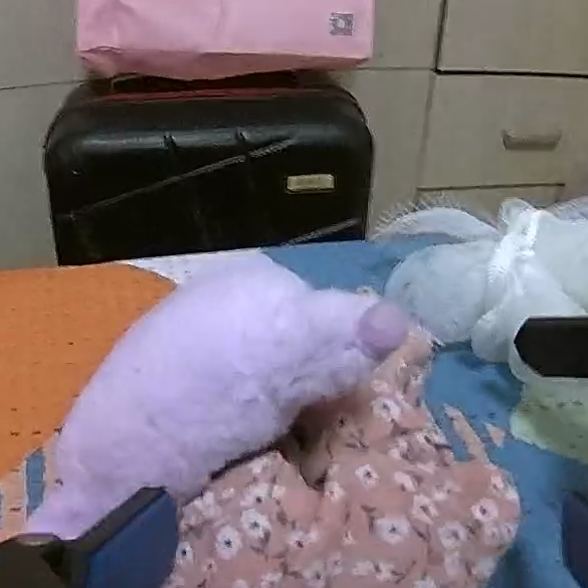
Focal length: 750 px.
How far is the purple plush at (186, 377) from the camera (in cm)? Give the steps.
Real span ≈ 3.8 cm
Endpoints: (144, 315), (240, 457)
Span in pixels = √((240 − 144)² + (457 − 315)²) = 171 px
Distance = focal length × real span / span in pixels = 750 × 3.8 / 171 = 16.7 cm
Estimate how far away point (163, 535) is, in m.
0.13
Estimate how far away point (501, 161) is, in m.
1.10
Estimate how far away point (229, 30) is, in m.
0.72
